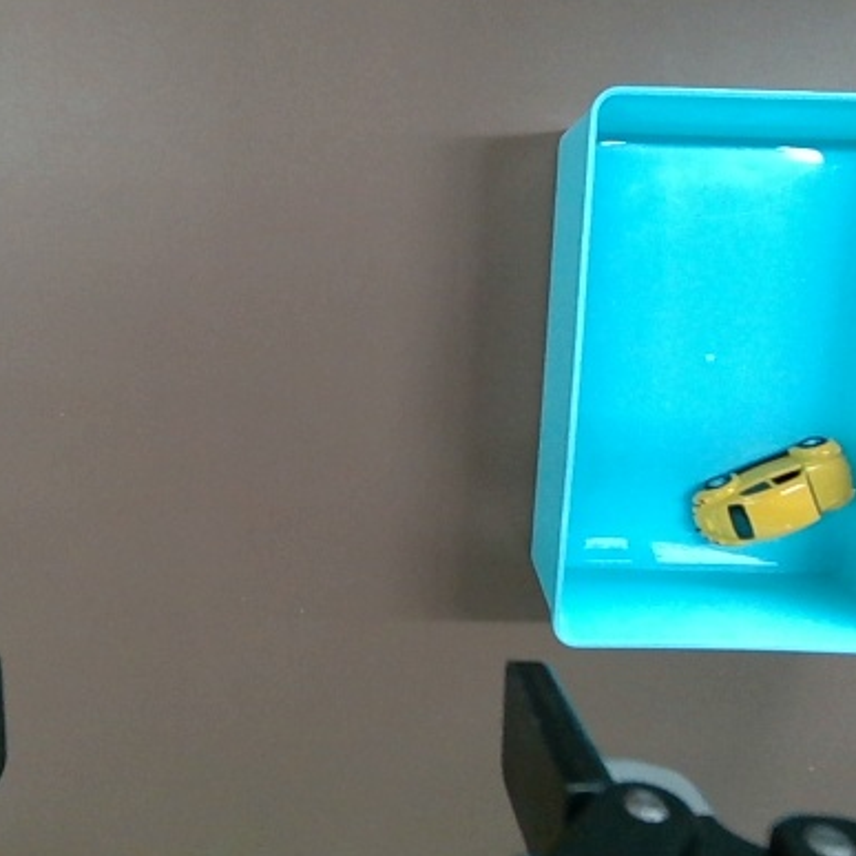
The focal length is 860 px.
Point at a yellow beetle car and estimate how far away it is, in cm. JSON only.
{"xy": [773, 496], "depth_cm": 55.5}
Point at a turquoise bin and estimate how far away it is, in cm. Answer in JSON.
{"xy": [560, 390], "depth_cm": 51.0}
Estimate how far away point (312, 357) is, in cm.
58.4
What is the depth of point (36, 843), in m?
0.64
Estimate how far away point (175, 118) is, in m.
0.56
